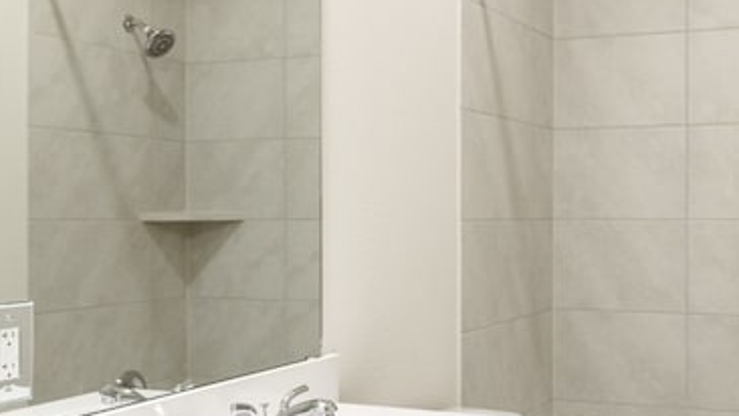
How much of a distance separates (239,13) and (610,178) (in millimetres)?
1692

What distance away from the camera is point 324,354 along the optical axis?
2.34 m

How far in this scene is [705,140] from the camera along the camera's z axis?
322 centimetres

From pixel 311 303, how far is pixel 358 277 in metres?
0.14

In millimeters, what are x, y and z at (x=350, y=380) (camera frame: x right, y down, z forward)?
(-44, 395, 2366)

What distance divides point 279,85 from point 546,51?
4.70 ft

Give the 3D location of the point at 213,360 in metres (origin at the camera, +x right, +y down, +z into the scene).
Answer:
(-0.29, 0.28, 1.94)

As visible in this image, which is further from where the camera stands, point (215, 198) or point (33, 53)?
point (215, 198)

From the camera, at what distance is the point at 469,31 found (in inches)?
110

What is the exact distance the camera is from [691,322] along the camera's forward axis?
10.6ft

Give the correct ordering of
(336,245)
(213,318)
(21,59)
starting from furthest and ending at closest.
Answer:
(336,245) → (213,318) → (21,59)

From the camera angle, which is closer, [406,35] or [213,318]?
[213,318]

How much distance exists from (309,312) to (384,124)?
0.47 m

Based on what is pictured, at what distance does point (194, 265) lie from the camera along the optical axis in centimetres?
191

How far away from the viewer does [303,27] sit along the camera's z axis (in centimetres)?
227

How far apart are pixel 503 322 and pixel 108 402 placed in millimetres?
1579

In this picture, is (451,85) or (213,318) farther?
(451,85)

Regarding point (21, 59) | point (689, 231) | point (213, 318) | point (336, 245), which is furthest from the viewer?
point (689, 231)

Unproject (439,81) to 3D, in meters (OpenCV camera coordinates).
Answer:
(0.18, -0.32, 2.65)

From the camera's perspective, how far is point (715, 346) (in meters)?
3.20

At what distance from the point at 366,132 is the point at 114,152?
0.81 meters

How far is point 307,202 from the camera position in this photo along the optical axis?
229 cm

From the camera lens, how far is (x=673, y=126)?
10.7ft
